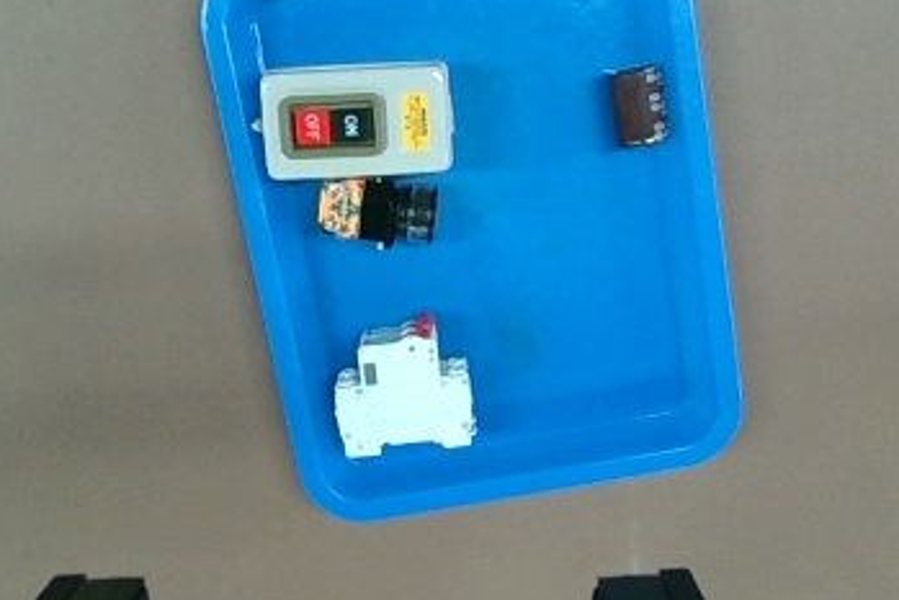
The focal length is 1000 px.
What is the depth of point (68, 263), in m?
0.596
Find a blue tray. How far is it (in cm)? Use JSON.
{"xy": [573, 266], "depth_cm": 59.7}
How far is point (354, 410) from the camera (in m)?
0.577
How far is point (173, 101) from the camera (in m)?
0.576
